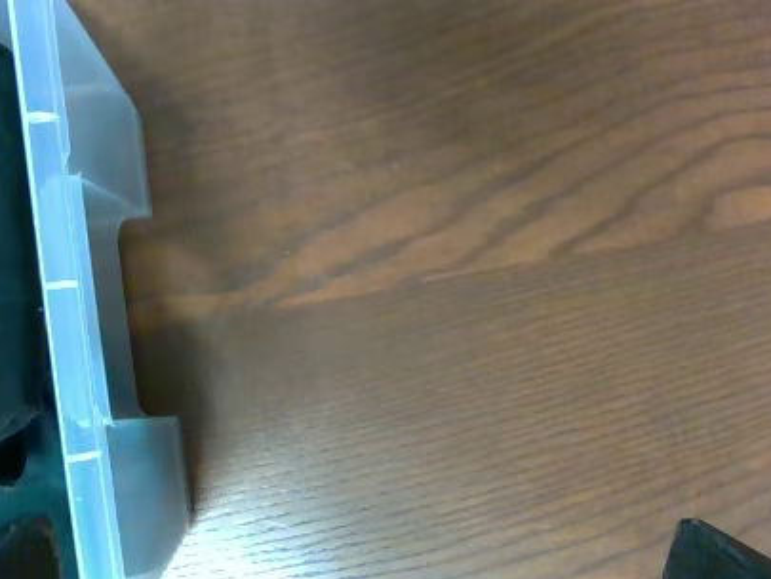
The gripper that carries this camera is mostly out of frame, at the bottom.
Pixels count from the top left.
> What is the Euclidean distance from the gripper fingertips to the container at pixel column 69, row 381? Give it in cm. Answer in JSON.
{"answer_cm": 12.6}
